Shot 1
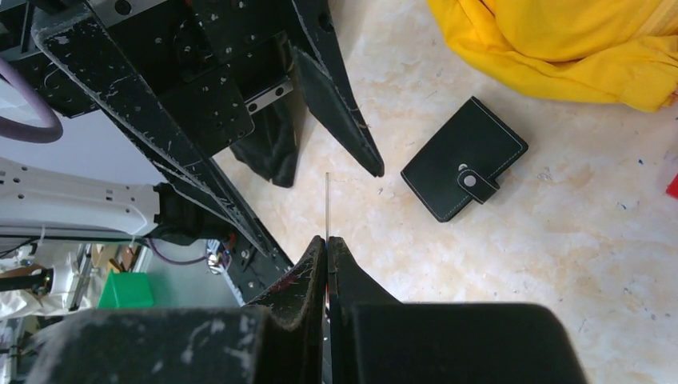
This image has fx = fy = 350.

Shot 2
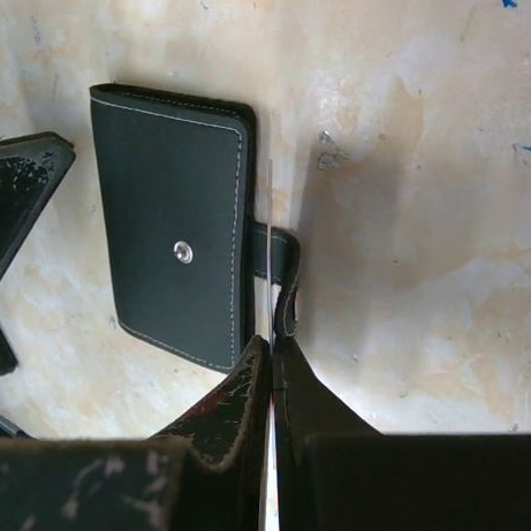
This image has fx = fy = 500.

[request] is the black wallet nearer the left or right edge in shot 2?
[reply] Left
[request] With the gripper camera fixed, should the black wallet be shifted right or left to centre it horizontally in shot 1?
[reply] Left
